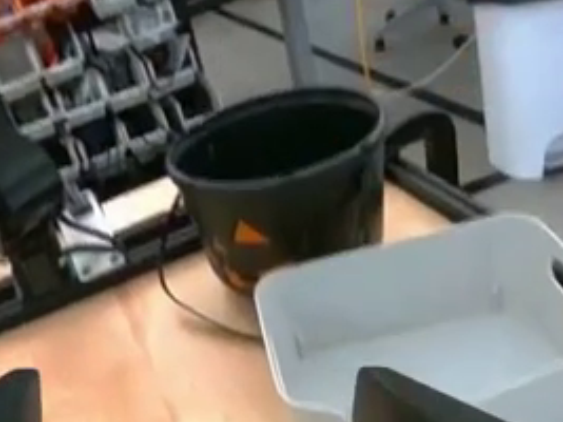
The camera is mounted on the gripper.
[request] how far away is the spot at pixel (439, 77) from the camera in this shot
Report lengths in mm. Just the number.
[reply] 3003
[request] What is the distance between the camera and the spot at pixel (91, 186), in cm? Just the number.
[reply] 228.4
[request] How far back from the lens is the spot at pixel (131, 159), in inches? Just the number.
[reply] 90.7
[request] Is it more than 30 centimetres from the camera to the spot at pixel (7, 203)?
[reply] Yes.
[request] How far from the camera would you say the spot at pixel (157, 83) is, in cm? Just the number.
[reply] 227.2
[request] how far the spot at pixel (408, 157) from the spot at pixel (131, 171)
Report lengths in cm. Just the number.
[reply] 169.0
